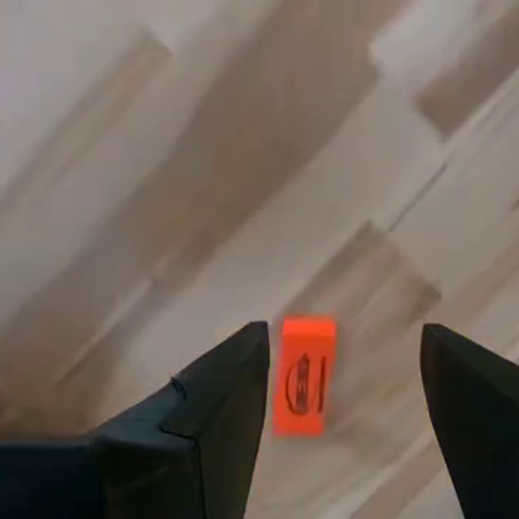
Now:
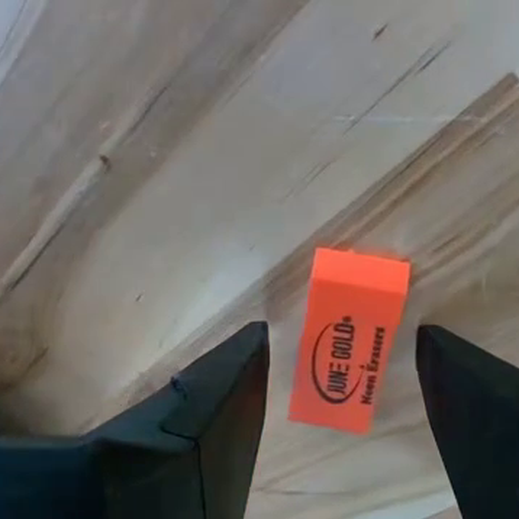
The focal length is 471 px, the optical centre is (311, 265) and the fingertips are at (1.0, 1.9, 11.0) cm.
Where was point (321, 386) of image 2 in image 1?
[291, 403]
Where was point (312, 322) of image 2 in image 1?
[284, 360]
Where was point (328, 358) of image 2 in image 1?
[295, 383]
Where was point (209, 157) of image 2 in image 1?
[221, 273]
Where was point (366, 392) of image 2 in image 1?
[321, 401]
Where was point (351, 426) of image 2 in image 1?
[311, 432]
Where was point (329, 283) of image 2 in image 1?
[293, 335]
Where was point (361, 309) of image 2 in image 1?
[312, 348]
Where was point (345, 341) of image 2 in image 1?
[304, 370]
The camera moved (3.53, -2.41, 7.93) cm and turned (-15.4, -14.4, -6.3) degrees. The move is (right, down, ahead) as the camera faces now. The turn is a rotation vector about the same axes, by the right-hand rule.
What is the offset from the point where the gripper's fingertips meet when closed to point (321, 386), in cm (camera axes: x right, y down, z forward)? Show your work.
Same point in image 1: (291, 403)
Lens distortion: small
With the camera's turn undone = (291, 403) rotated by (15.4, 14.4, 6.3) degrees = (402, 277)
Disparity in y = 277 - 386 = -109 px
Pixels from centre = 277 - 265 = 12 px
Depth = (focal length × move down - pixels from centre × move ahead) / disparity = (471 × (-2.41) - 12 × 7.93) / (-109) = (-1135.11 - 95.16) / (-109) = -1230.27 / (-109) = 11.3 cm
Right of the camera = (x - centre x) × depth / focal length = (321 - 311) × 11.3 / 471 = 0.2 cm
Down from the camera = (y - centre y) × depth / focal length = (386 - 265) × 11.3 / 471 = 2.9 cm
Offset = (right, down, depth) - fingertips = (0.2, 2.9, 11.3) - (1.0, 1.9, 11.0) = (-0.8, 1.0, 0.3) cm
If I closed now, would that point be between the fingertips? maybe
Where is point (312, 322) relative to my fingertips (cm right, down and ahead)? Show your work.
Same point in image 1: (284, 360)
Lens distortion: small
With the camera's turn undone = (284, 360) rotated by (15.4, 14.4, 6.3) degrees = (400, 235)
Disparity in x = 400 - 312 = 88 px
Pixels from centre = 400 - 311 = 89 px
Depth = (focal length × move right - pixels from centre × move ahead) / disparity = (471 × 3.53 - 89 × 7.93) / 88 = (1662.63 - 705.77) / 88 = 956.86 / 88 = 10.9 cm
Right of the camera = (x - centre x) × depth / focal length = (312 - 311) × 10.9 / 471 = 0.0 cm
Down from the camera = (y - centre y) × depth / focal length = (322 - 265) × 10.9 / 471 = 1.3 cm
Offset = (right, down, depth) - fingertips = (0.0, 1.3, 10.9) - (1.0, 1.9, 11.0) = (-1.0, -0.6, -0.1) cm
If I closed now, would that point be between the fingertips? yes
